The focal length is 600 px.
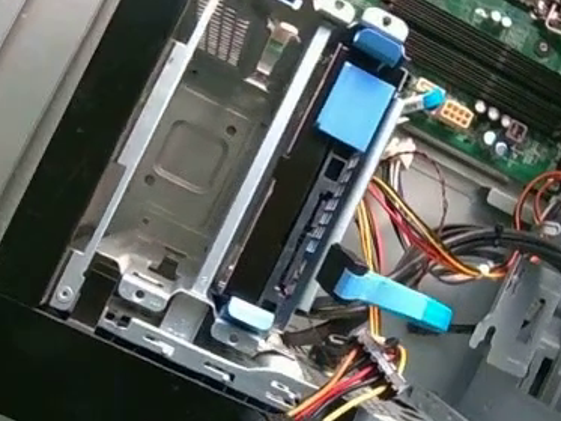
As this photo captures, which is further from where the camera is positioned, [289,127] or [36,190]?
[289,127]

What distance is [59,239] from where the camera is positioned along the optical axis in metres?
0.18

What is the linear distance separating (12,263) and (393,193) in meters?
0.19

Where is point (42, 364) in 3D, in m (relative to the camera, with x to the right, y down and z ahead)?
(-0.075, 0.049, 0.185)

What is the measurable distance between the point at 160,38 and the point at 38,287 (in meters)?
0.09

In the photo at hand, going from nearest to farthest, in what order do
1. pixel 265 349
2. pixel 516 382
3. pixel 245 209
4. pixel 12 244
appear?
pixel 12 244
pixel 245 209
pixel 265 349
pixel 516 382

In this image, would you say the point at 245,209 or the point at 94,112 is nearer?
the point at 94,112

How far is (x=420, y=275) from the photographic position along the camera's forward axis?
32.1 centimetres

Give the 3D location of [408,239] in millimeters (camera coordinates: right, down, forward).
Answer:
(65, 15, 307)

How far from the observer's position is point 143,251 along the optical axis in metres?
0.27

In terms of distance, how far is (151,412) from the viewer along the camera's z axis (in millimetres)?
190

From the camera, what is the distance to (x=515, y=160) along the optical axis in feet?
1.23

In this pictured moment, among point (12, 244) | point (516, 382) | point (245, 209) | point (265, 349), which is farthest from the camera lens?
point (516, 382)

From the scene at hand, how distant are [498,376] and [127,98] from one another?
276 millimetres

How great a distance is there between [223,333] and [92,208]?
63mm

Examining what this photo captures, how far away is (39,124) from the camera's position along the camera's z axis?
35.3 cm

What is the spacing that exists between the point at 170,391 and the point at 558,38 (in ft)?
1.07

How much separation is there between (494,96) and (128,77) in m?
0.25

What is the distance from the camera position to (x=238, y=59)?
1.065 ft

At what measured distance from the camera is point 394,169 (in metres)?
0.35

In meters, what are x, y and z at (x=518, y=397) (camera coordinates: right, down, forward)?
(0.129, 0.102, 0.326)

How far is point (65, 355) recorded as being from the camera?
186mm

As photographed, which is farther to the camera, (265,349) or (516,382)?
(516,382)
